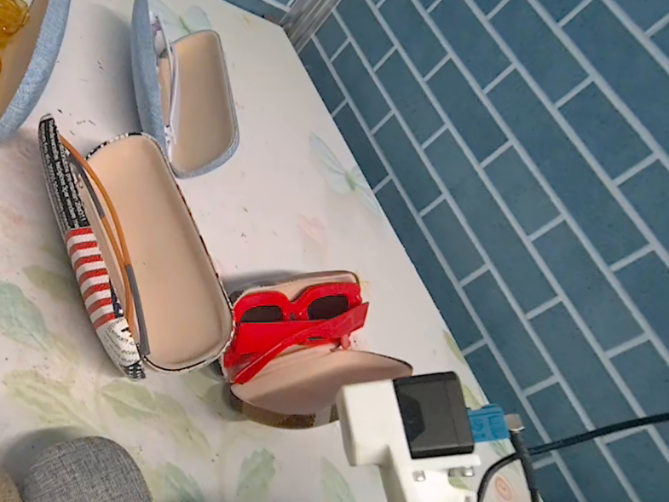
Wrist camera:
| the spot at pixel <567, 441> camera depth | 662 millimeters |
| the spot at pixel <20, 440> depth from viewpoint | 242 millimeters |
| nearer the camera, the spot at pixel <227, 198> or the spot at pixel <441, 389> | the spot at pixel <441, 389> |
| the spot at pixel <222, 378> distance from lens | 369 millimeters |
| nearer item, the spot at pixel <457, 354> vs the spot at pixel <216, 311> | the spot at pixel <216, 311> |
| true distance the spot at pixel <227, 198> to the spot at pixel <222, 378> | 170 millimeters |
